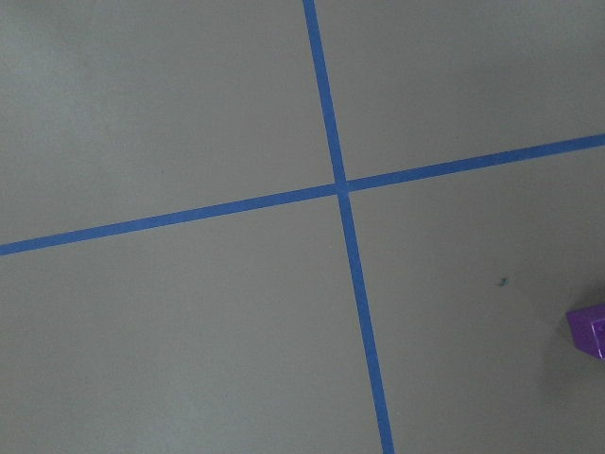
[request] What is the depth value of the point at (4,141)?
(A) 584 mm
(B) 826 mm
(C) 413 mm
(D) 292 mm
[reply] C
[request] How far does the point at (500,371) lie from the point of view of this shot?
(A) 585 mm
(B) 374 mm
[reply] B
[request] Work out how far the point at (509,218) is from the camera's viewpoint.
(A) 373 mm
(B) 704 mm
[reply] A
